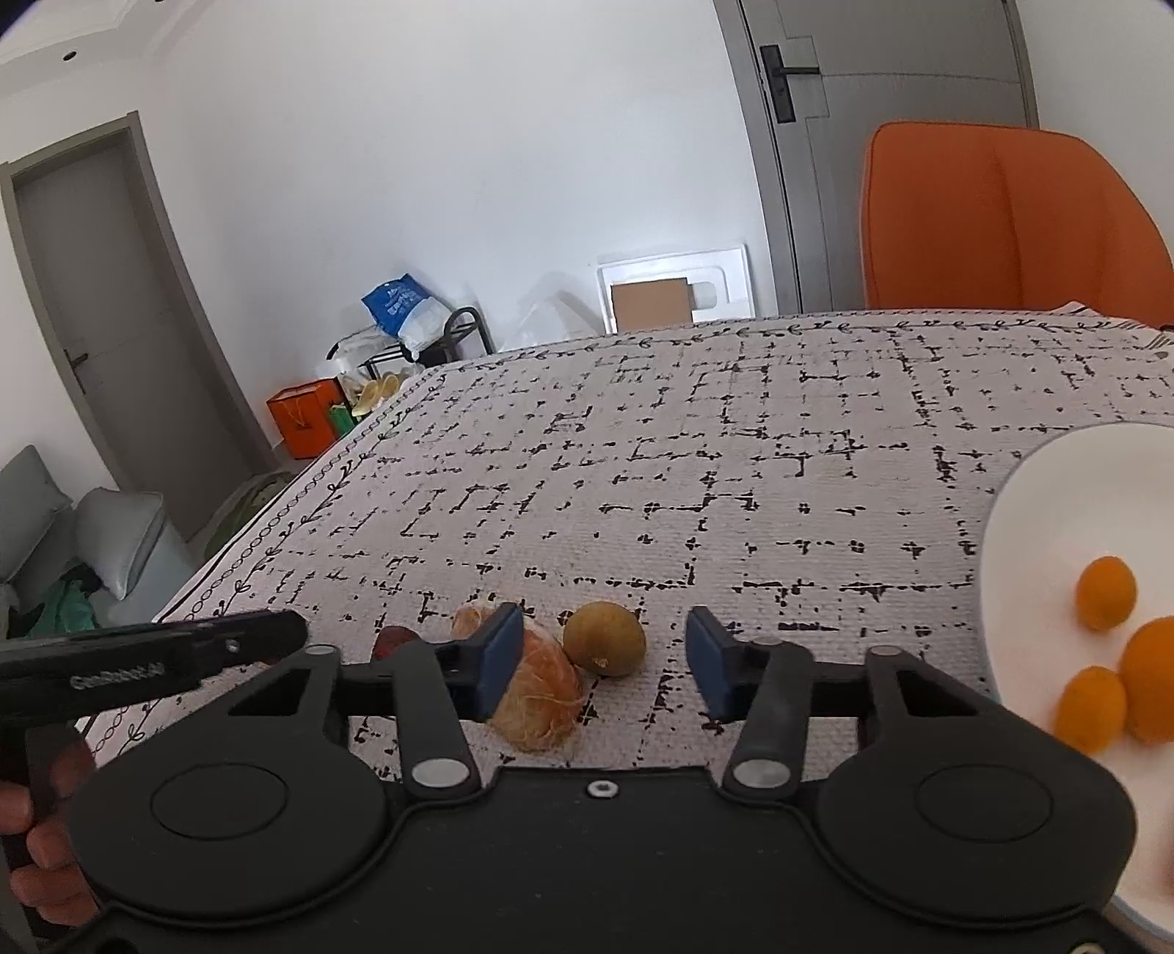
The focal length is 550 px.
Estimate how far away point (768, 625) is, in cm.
18.0
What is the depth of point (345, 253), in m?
1.828
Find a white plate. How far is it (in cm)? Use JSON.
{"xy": [1027, 528], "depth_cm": 13.9}
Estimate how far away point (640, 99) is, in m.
1.272
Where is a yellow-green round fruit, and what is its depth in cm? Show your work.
Location: (604, 637)
Opposite edges: (560, 639), (646, 639)
Apparent span = 646 − 560 = 86 px
Physical span ≈ 2.8 cm
Depth = focal length × physical span / apparent span = 550 × 2.8 / 86 = 17.9 cm
